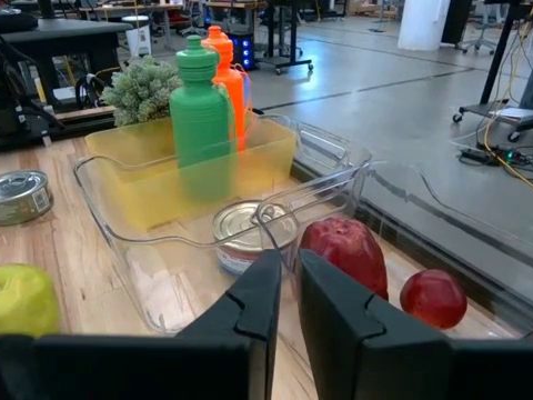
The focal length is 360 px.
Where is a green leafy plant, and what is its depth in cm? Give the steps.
Position in the image: (146, 83)
Edge pixels: (130, 66), (157, 118)
Apparent size = √((157 - 130)² + (118 - 66)²) = 59 px
Actual size ≈ 9.0 cm
Distance from the camera = focal length · actual size / apparent size = 360 · 9.0 / 59 = 54.9 cm
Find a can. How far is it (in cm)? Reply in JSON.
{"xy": [12, 198], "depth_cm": 43.0}
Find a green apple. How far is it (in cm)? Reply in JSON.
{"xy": [2, 301], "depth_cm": 25.3}
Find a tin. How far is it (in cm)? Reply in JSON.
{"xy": [239, 250], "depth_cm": 32.8}
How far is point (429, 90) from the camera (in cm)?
404.7
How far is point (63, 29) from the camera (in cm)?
103.1
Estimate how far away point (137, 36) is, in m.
5.226
